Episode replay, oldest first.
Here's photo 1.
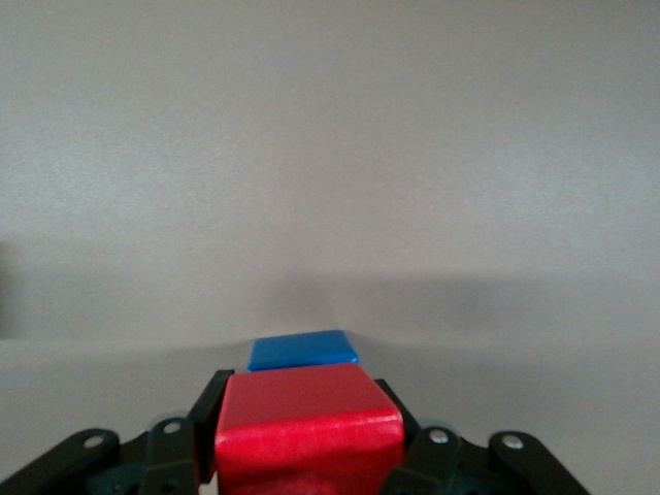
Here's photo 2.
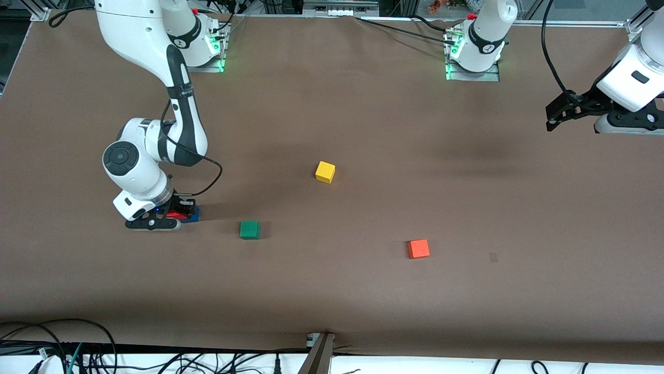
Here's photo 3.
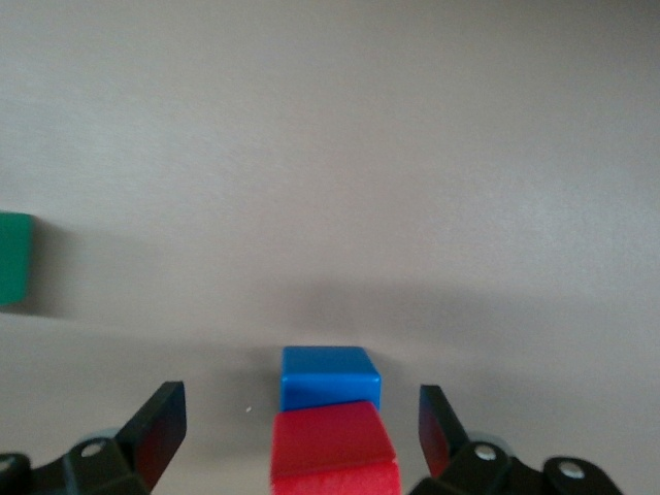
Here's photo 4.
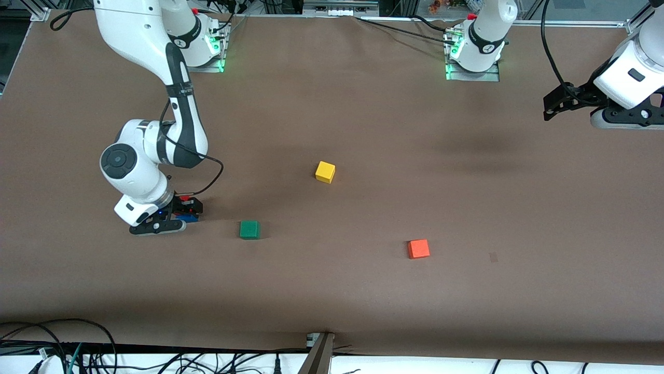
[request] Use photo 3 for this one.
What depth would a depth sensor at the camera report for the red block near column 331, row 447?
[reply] about 0.164 m
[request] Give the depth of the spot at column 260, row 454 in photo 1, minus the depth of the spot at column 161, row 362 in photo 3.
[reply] -0.130 m
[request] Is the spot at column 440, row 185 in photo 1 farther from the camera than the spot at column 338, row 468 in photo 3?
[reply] yes
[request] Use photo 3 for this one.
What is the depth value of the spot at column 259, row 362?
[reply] about 0.241 m
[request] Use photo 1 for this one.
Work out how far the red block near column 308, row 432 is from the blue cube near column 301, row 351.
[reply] about 0.079 m
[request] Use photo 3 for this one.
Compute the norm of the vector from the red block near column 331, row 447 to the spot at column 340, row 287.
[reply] about 0.099 m
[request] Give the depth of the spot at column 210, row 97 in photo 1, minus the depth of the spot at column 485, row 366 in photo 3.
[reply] -0.041 m
